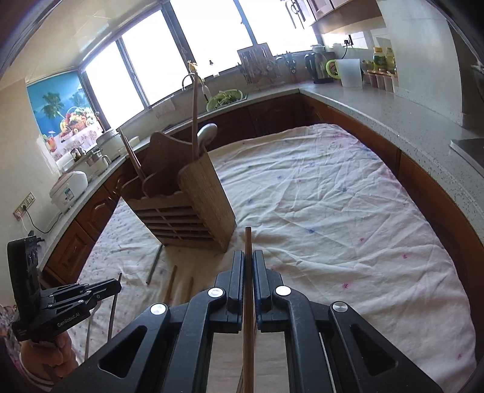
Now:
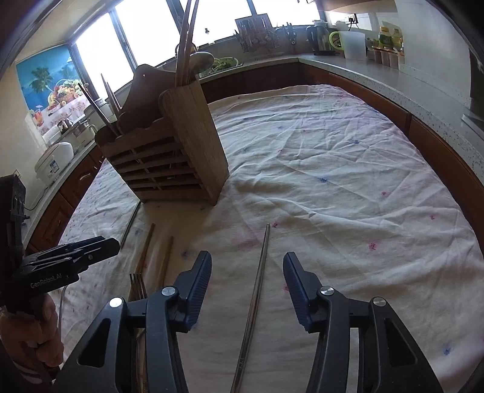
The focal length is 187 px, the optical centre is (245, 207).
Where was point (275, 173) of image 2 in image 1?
[273, 225]
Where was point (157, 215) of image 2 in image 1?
[178, 258]
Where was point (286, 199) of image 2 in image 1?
[280, 249]
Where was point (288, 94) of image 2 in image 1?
[288, 137]
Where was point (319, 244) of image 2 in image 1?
[303, 285]
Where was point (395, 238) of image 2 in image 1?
[366, 278]
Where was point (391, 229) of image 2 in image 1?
[363, 271]
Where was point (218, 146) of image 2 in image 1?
[226, 204]
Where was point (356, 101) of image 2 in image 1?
[350, 141]
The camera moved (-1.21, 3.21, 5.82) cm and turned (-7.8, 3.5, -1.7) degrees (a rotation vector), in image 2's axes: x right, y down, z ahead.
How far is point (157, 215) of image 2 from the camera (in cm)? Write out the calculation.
In image 1: (178, 258)
Lens distortion: too large to triangulate
Estimated depth: about 23.7 cm
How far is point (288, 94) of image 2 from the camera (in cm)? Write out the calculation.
In image 1: (288, 137)
Lens distortion: too large to triangulate
Estimated depth: about 39.8 cm
